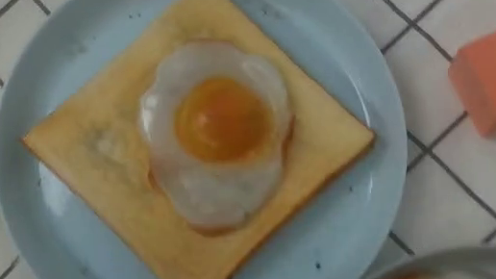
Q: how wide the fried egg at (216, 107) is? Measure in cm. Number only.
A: 6.5
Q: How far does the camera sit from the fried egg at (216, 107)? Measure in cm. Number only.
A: 38.2
